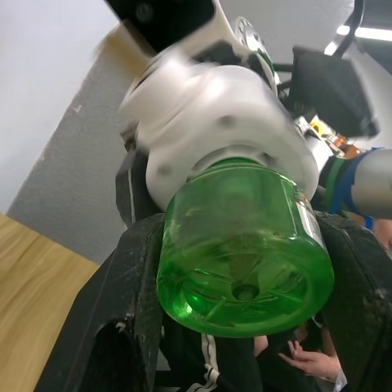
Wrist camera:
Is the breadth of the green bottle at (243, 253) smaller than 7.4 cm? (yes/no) yes
